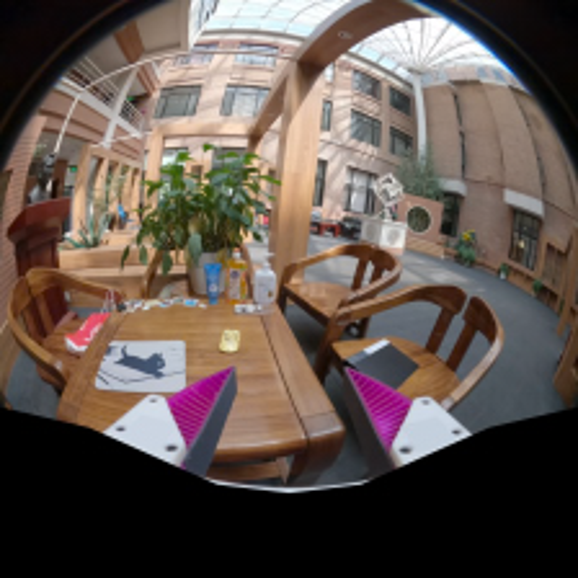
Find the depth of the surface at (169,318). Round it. About 71 cm from the camera.
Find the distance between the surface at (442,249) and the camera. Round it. Roughly 597 cm from the viewpoint.
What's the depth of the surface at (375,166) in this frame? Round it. Its depth is about 674 cm.
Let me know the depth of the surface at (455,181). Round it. I'd say 519 cm.
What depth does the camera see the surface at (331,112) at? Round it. Roughly 559 cm from the viewpoint.
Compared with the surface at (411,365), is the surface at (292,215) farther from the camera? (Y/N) Y
